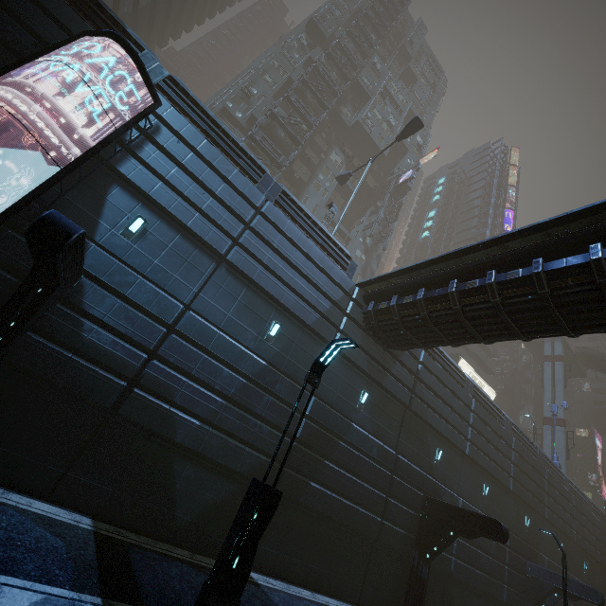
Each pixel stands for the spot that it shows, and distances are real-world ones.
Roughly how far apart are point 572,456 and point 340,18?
87753 millimetres

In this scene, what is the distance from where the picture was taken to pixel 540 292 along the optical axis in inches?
362

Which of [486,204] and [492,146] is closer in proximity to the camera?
[486,204]

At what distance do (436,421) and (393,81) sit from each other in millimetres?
49881

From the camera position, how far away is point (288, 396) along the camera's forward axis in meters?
11.7

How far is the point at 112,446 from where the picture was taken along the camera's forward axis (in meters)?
8.38

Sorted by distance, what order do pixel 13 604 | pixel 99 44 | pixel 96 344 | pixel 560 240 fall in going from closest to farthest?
pixel 13 604 < pixel 96 344 < pixel 560 240 < pixel 99 44

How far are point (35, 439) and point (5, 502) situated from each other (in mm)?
1398

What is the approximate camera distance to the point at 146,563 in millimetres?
6848

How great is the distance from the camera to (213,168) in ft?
38.7

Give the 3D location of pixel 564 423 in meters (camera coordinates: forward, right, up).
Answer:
(36.66, 31.67, -14.61)

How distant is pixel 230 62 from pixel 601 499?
436 feet

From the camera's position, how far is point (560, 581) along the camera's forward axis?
59.9 feet

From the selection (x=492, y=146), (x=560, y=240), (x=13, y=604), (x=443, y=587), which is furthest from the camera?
(x=492, y=146)

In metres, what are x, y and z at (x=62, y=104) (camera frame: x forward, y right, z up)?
(9.09, -7.20, 5.95)

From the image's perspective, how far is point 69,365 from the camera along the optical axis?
26.2 ft

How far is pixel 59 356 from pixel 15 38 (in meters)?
9.23

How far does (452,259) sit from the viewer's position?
39.1 feet

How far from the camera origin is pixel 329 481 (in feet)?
39.7

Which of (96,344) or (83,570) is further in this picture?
(96,344)

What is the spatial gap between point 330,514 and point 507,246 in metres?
11.9

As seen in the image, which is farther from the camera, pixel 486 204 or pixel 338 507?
pixel 486 204

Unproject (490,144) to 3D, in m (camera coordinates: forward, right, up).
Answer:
(68.25, 42.12, 35.72)
